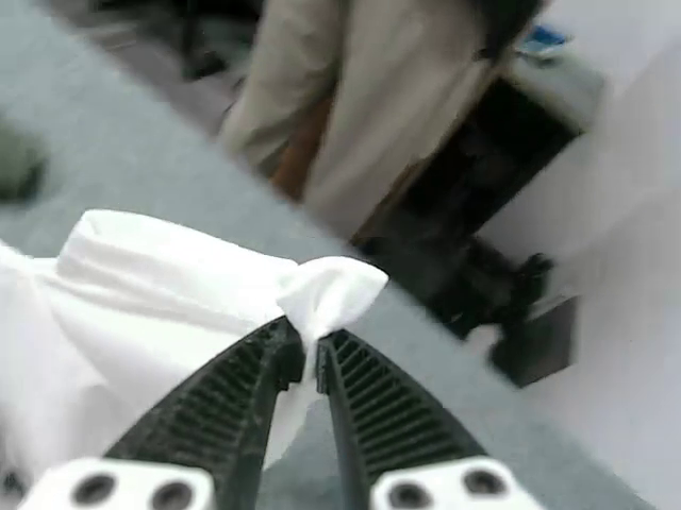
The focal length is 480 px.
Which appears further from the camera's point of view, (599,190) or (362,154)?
(599,190)

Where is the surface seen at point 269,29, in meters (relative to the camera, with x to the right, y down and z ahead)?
(-0.105, -0.357, 0.794)

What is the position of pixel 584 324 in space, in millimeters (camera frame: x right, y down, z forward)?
(628, 194, 1218)

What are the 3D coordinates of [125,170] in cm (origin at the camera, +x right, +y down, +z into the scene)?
(-22.0, -8.1, 51.2)

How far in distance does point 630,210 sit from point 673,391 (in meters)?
0.68

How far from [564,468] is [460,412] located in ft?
0.40

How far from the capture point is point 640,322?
1037 millimetres

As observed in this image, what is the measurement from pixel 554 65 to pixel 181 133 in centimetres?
110.5

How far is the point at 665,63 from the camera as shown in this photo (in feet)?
4.05

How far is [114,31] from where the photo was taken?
1.55 meters

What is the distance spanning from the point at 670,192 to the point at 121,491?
147.3 centimetres

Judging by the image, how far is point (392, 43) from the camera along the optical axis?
688 mm

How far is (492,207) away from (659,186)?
1.511ft

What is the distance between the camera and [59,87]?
21.54 inches

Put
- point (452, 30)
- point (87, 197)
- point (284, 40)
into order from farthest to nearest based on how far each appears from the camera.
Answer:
point (284, 40), point (452, 30), point (87, 197)

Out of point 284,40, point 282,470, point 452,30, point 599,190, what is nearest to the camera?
point 282,470

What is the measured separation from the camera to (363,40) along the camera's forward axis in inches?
28.13

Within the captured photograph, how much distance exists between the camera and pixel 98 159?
19.93 inches

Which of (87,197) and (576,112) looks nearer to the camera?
(87,197)

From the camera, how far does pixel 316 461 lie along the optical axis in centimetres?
40.7

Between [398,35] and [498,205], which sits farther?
[498,205]

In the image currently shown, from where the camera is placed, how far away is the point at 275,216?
1.807 ft

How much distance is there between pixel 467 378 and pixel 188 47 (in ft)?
4.92
